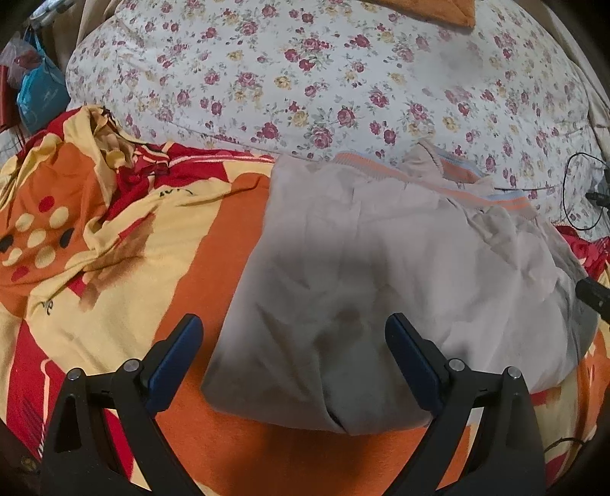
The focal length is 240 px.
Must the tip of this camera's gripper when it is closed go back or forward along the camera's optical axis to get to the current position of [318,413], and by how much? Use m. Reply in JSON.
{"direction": "back", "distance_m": 0.039}

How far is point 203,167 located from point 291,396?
11.99 inches

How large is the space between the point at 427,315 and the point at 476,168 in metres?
0.321

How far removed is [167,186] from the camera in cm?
27.6

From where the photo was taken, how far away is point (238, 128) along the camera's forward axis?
1.024ft

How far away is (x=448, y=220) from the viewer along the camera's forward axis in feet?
0.566

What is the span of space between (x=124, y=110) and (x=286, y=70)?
1.047 ft

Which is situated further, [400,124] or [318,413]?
[400,124]

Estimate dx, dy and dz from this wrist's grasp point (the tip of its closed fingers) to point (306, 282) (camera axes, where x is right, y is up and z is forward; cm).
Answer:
(0.7, 1.6, 0.4)

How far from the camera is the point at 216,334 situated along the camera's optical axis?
0.151 metres

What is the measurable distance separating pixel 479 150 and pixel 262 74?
364 mm

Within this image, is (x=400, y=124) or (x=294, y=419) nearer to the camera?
(x=294, y=419)

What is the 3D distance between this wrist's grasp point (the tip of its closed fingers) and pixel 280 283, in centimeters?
1.8

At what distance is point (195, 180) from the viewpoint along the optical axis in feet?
0.942

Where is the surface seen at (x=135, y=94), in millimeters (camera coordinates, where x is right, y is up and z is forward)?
(-297, 291, 292)

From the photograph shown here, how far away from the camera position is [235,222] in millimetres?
230

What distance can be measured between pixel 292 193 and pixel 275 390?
0.149 meters

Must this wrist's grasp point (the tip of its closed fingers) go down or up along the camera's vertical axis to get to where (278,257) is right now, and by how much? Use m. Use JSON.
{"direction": "up", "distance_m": 0.030}

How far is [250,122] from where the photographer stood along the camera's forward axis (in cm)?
30.7

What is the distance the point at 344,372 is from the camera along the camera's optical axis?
0.104 metres

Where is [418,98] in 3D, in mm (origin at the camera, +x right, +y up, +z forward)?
(187, 228, 263)

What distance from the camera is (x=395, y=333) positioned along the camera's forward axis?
9.6cm

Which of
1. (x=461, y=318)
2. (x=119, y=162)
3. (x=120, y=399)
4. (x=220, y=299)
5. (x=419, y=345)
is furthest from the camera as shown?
(x=119, y=162)

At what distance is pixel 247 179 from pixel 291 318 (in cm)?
21.0

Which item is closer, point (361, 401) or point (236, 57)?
point (361, 401)

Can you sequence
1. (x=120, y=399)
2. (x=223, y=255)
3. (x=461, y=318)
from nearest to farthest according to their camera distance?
(x=120, y=399), (x=461, y=318), (x=223, y=255)

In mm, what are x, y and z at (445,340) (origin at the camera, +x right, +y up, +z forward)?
(81, -48, 99)
